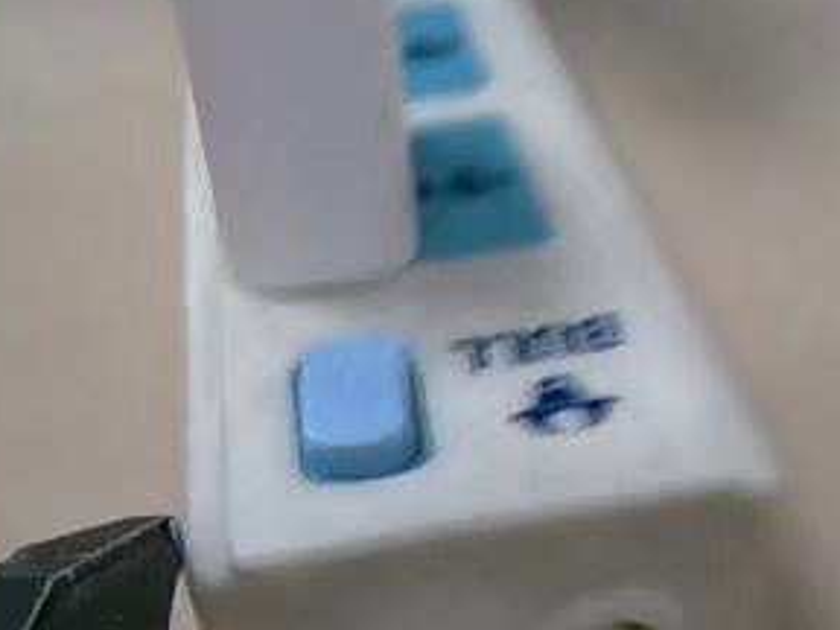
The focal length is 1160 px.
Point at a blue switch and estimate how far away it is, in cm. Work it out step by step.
Location: (351, 386)
Edges: (295, 414), (414, 402)
Span in the image = √((414 - 295)² + (414 - 402)²) = 120 px
Actual span ≈ 1.1 cm
Depth = focal length · actual span / span in the image = 1160 · 1.1 / 120 = 10.6 cm
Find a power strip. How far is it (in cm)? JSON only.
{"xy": [482, 459], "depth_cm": 10.7}
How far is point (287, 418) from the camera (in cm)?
11.3
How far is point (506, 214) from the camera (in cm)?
13.7
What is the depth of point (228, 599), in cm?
10.2
